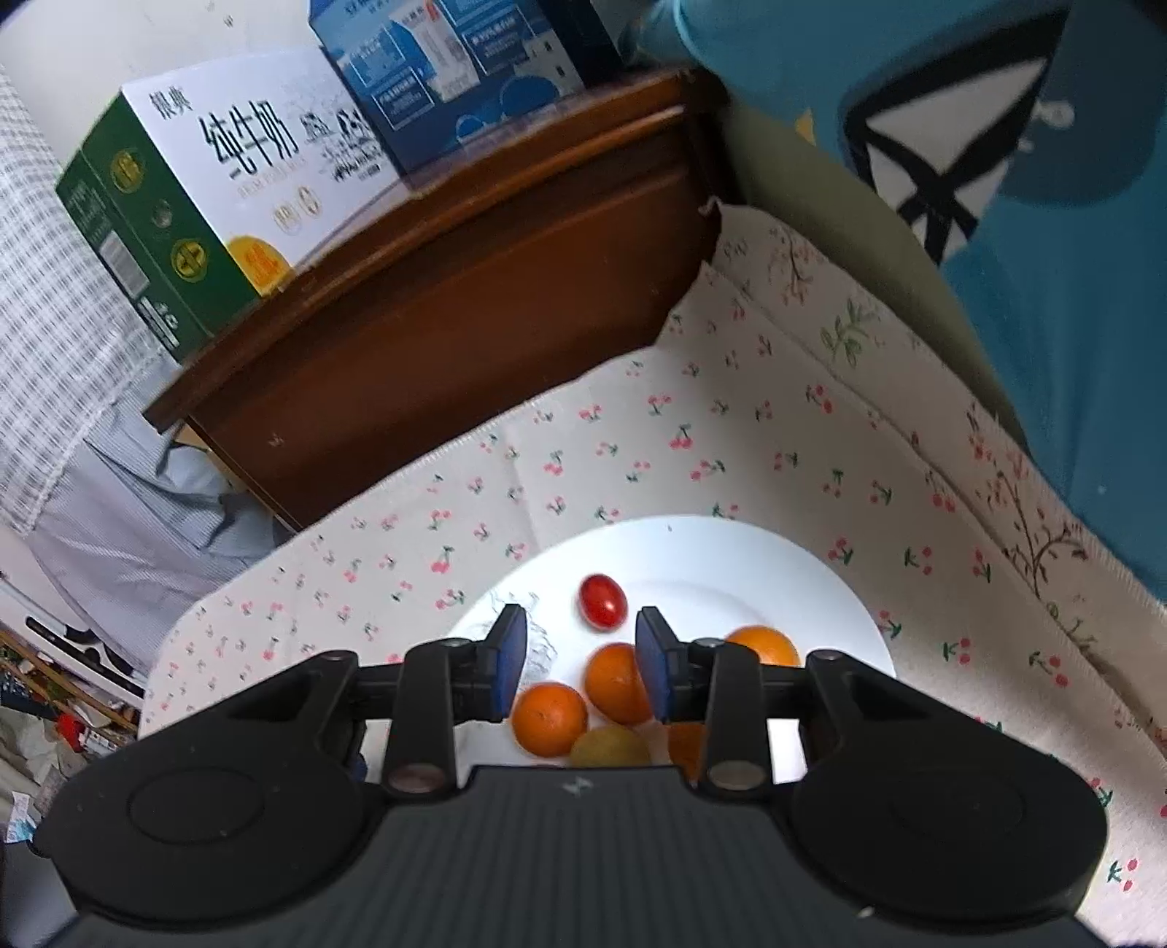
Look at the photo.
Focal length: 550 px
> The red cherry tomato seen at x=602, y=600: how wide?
2.1 centimetres
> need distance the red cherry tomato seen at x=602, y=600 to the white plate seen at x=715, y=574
4.8 centimetres
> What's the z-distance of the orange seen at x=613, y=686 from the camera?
18.2 centimetres
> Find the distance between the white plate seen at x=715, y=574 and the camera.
22.0 centimetres
